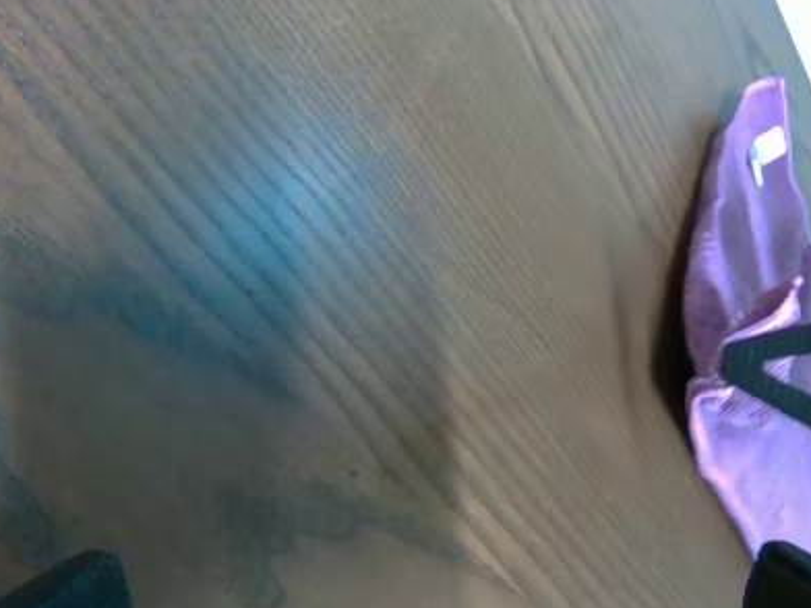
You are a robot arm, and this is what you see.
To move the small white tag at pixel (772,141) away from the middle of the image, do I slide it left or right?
right
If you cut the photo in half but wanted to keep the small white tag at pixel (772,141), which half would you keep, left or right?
right
